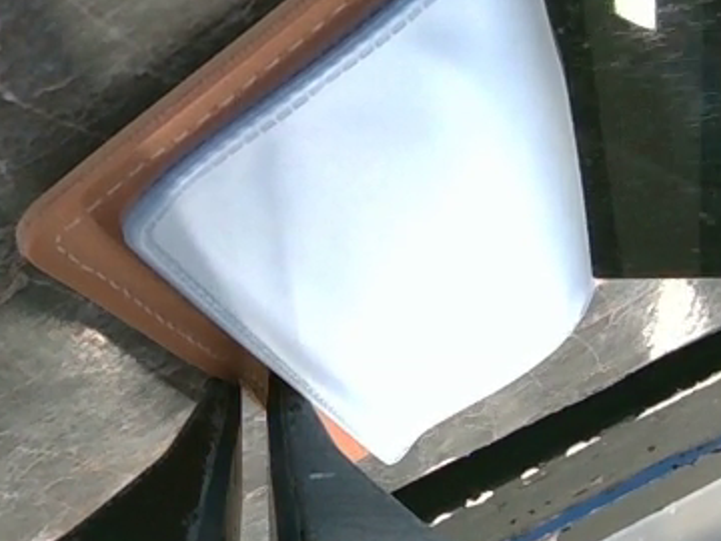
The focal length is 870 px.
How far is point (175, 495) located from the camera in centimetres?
9.0

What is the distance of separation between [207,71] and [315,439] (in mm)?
48

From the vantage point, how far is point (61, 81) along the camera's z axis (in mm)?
86

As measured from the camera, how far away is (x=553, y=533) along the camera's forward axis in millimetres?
306

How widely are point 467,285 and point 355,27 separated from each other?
5.3cm

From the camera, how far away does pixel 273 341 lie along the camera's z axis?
0.408 feet

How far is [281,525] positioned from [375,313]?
5.2 centimetres

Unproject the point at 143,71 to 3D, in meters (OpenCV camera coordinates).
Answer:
(-0.023, -0.021, 0.090)

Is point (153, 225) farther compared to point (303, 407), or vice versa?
point (303, 407)

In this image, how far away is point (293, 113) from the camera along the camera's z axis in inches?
3.90

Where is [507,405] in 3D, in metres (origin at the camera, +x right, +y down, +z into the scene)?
(0.034, 0.032, 0.210)

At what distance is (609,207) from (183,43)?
7.7 centimetres

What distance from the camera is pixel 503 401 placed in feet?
0.677

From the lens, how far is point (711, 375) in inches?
10.29

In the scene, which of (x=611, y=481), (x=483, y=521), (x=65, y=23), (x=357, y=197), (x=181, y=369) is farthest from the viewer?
(x=611, y=481)

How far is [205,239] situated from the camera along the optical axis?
0.105 m

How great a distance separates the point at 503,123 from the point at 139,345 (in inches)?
2.36

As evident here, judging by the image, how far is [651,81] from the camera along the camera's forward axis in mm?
118

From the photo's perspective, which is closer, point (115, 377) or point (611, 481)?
point (115, 377)

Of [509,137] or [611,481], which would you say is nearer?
[509,137]

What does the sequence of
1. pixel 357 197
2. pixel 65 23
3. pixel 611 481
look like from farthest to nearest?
pixel 611 481 > pixel 357 197 > pixel 65 23

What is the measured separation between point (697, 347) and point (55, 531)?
17.5cm

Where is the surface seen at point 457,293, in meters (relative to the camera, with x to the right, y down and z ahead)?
(0.015, 0.004, 0.138)
